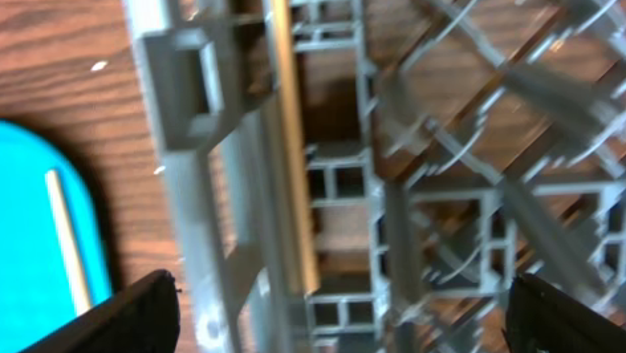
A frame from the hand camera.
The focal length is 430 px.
- the chopstick located at 285,100 lateral position vs fingertips: left by 2.3 centimeters
- the chopstick located at 285,100 distance along gripper axis: 9.6 centimeters
- Up or down in image to aim the jaws at the chopstick located at 285,100: up
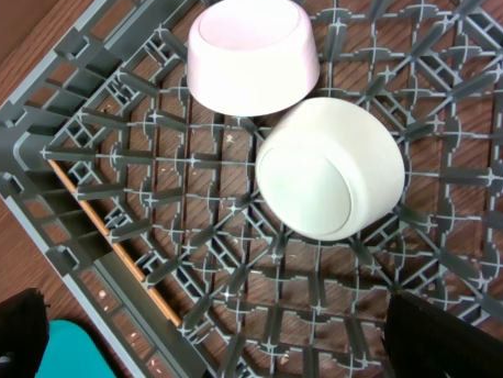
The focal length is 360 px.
- the rack located at 196,279 lateral position vs fingertips: left by 2.3 centimeters
- the rack located at 196,279 distance along gripper axis: 24.2 centimeters
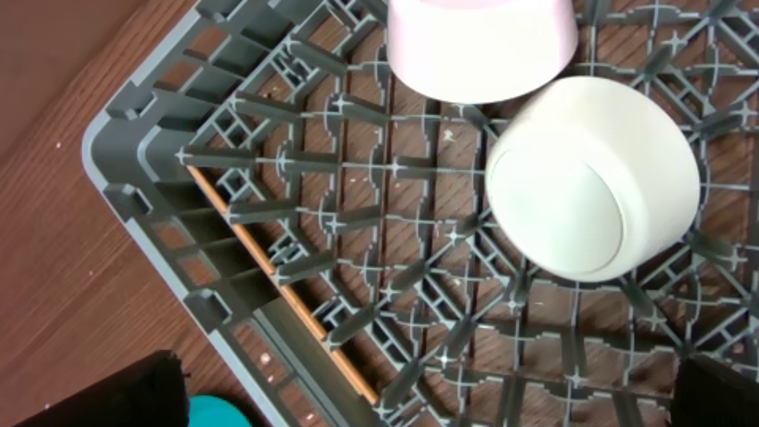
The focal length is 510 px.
- the pink bowl located at 480,14 lateral position vs fingertips: right by 2.6 centimeters
- the upturned white bowl located at 590,181 distance along gripper axis: 15.9 centimeters
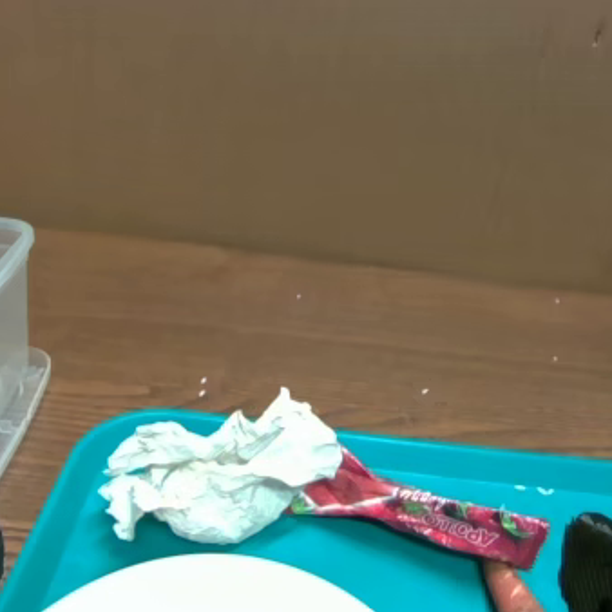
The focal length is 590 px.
- the crumpled napkin located at 227,475 lateral position vs fingertips: left by 2.7 centimeters
- the crumpled napkin located at 227,475 distance along gripper axis: 14.6 centimeters
